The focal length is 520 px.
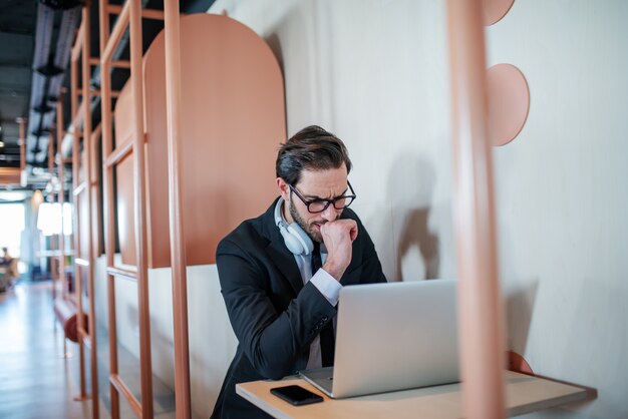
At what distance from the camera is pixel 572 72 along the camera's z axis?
1.25m

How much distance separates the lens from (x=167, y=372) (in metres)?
4.19

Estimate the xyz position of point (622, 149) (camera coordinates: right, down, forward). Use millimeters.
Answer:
(674, -130, 1144)

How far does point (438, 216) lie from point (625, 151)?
614 millimetres

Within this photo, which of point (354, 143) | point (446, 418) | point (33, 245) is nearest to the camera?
point (446, 418)

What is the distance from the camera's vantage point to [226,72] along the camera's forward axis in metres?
2.47

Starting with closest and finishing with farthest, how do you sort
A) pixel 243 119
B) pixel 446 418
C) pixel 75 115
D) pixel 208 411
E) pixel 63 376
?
pixel 446 418 → pixel 243 119 → pixel 208 411 → pixel 75 115 → pixel 63 376

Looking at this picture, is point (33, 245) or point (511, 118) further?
point (33, 245)

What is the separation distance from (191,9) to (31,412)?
3115 millimetres

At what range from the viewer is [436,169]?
166 cm

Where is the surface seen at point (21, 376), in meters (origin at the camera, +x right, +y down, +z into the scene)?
(-2.67, 1.53, 4.79)

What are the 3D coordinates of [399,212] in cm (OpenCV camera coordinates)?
(30, 1, 186)

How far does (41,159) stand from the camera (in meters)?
10.7

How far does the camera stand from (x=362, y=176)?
2.06 m

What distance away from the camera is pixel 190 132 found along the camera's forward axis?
2367mm

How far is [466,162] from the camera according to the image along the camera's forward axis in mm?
521

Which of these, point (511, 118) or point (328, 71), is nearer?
point (511, 118)

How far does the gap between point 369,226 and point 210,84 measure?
1016mm

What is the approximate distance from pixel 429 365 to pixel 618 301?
0.44 metres

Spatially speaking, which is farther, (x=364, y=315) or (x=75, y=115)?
(x=75, y=115)

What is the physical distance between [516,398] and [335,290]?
51 centimetres

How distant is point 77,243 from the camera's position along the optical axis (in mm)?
4387

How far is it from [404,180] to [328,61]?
0.75 meters
